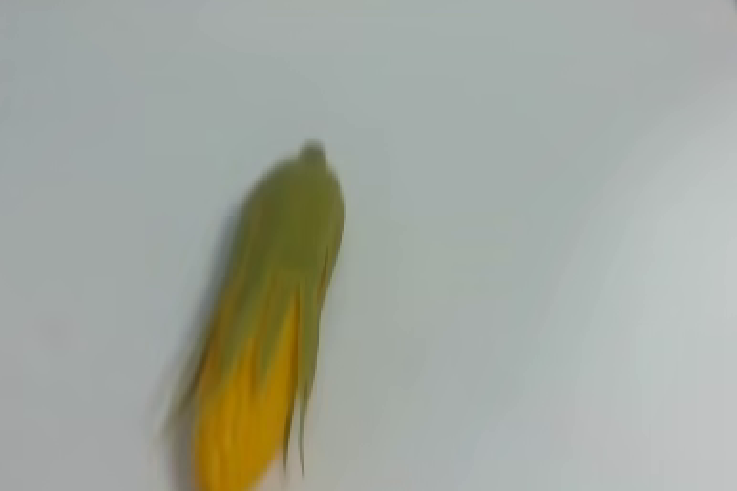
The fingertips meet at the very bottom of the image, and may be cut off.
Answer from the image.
(1) Distance from the end of the fingers to the corn cob @ column 260, row 325, please.
Solution: 370 mm
